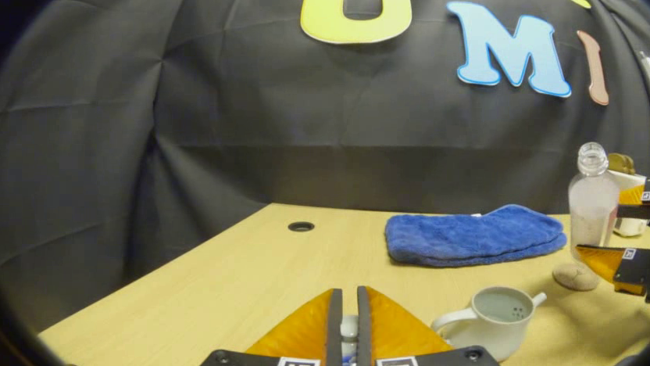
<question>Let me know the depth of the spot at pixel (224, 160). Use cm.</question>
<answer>Around 71.1 cm</answer>
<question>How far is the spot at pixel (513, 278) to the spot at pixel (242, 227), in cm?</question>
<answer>Around 56.0 cm</answer>
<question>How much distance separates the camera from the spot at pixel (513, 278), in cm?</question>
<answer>Around 28.1 cm</answer>
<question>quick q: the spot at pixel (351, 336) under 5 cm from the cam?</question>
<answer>No</answer>
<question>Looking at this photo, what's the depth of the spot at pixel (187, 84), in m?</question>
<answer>Around 0.658 m</answer>
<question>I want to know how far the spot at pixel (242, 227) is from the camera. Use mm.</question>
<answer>Around 557 mm</answer>
